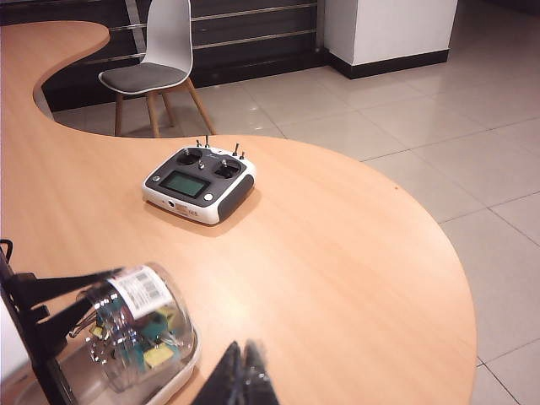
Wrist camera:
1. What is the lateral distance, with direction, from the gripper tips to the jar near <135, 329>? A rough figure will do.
114 millimetres to the left.
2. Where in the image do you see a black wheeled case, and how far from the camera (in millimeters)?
No black wheeled case visible.
